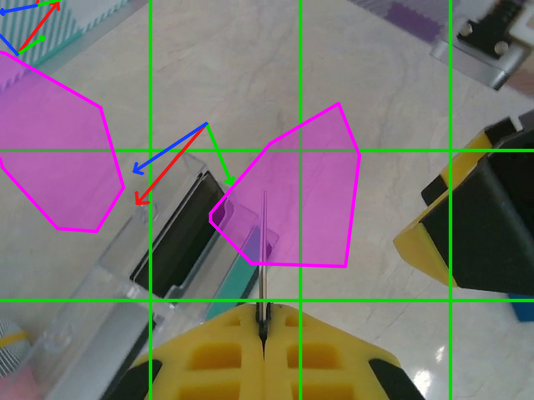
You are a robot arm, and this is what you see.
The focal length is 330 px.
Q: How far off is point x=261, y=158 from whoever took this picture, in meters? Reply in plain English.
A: The distance from the camera to point x=261, y=158 is 0.366 m.
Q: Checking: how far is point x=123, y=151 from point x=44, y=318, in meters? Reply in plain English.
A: Measured in 3D, the distance from point x=123, y=151 to point x=44, y=318 is 0.174 m.
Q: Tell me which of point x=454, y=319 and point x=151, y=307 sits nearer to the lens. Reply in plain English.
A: Looking at point x=454, y=319 and point x=151, y=307, what sits nearer the lens is point x=151, y=307.
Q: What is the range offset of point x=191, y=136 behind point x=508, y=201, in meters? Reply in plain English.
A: Taking point x=508, y=201 as the reference, point x=191, y=136 is farther away by 0.240 m.
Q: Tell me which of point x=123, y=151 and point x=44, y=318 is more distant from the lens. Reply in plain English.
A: Of point x=123, y=151 and point x=44, y=318, the more distant from the viewpoint is point x=123, y=151.
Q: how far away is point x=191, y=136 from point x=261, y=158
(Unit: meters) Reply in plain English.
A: The direct distance between point x=261, y=158 and point x=191, y=136 works out to 0.083 m.
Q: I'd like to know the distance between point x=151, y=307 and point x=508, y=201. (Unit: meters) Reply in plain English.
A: A string stretched from point x=151, y=307 to point x=508, y=201 would measure 0.222 m.
